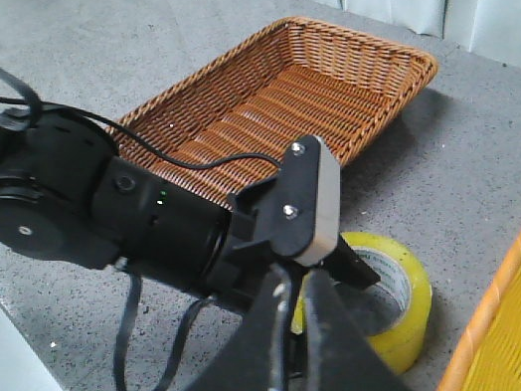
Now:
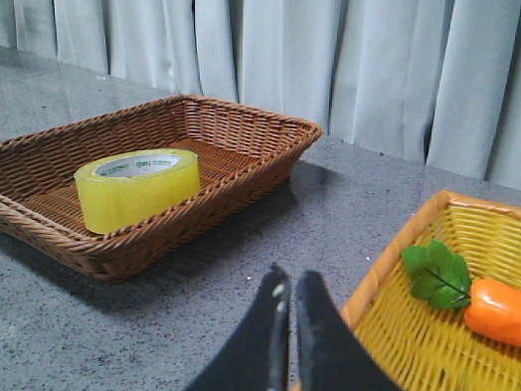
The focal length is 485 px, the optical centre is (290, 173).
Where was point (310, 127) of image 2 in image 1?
[425, 62]
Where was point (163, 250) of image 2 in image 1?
hidden
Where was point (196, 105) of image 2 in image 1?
[299, 29]
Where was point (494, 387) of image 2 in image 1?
out of view
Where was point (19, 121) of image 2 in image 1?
[133, 49]
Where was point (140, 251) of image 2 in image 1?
hidden
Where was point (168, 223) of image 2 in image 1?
hidden
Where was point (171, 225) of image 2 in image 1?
hidden
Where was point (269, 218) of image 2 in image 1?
[384, 169]
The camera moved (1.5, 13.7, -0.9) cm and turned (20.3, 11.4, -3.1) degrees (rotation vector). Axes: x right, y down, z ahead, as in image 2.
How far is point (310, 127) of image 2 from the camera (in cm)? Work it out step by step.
Match in image 1: (425, 62)
Lens distortion: small
With the camera's turn undone = (425, 62) rotated by (-20.3, -11.4, 3.1) degrees = (324, 242)
Disparity in y = 242 - 127 = 115 px
Pixels from centre = 242 - 173 = 69 px
Depth = (focal length · move down - pixels from centre · move ahead) / disparity = (485 · 13.7 - 69 · (-0.9)) / 115 = (6644.5 - (-62.1)) / 115 = 6706.6 / 115 = 58.3 cm
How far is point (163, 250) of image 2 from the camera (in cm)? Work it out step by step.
Match in image 1: hidden, so can't triangulate
Depth by eye ≈ 43.1 cm
